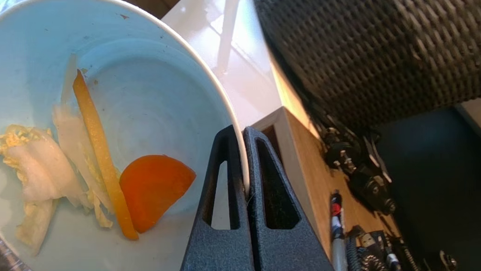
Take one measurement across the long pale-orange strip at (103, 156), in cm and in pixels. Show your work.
Actual size ≈ 9.2 cm
Endpoints: (77, 76), (131, 240)
Apparent size = √((131 - 77)² + (240 - 76)²) = 173 px
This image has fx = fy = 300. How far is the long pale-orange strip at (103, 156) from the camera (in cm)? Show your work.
Depth = focal length × actual size / apparent size = 300 × 9.2 / 173 = 16.0 cm
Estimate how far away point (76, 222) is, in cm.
16.4
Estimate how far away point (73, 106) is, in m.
0.156
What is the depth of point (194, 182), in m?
0.160
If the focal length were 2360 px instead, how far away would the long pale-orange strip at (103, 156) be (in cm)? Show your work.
Depth = focal length × actual size / apparent size = 2360 × 9.2 / 173 = 125.5 cm
